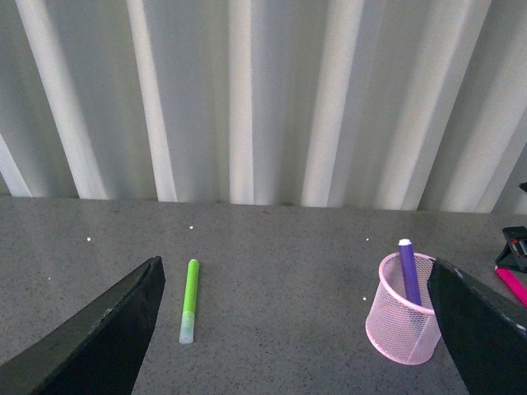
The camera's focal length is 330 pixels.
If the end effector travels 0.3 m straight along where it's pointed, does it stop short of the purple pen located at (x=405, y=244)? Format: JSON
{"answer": false}
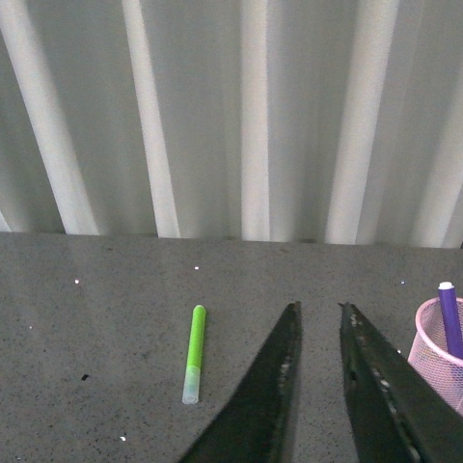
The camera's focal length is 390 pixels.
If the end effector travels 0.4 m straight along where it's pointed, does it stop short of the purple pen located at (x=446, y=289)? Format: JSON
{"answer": false}
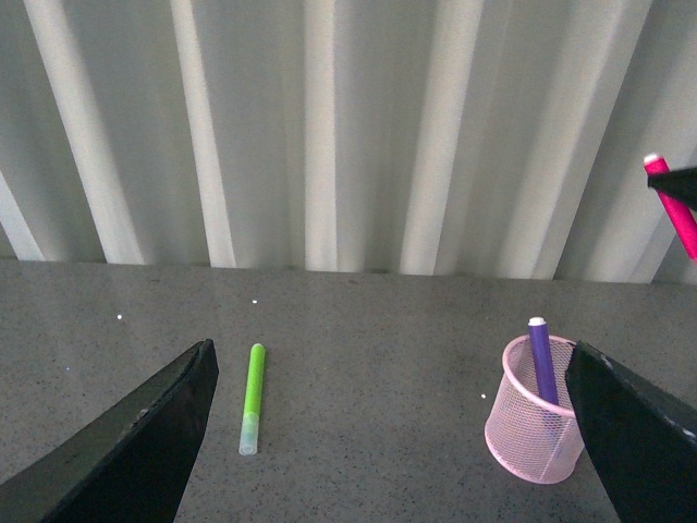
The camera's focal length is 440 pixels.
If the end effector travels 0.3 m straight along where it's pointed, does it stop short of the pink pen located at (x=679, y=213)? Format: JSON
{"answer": false}
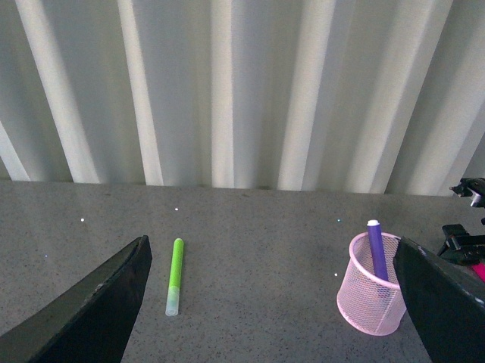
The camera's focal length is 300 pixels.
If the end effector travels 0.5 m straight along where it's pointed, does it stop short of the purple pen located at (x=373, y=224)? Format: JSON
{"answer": false}
